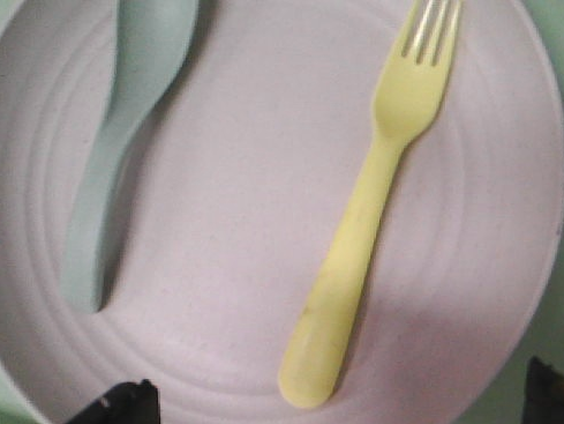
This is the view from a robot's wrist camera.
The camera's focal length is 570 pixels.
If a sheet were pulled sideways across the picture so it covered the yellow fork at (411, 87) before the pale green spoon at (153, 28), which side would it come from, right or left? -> right
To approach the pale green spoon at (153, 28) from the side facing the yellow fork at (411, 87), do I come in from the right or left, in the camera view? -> right
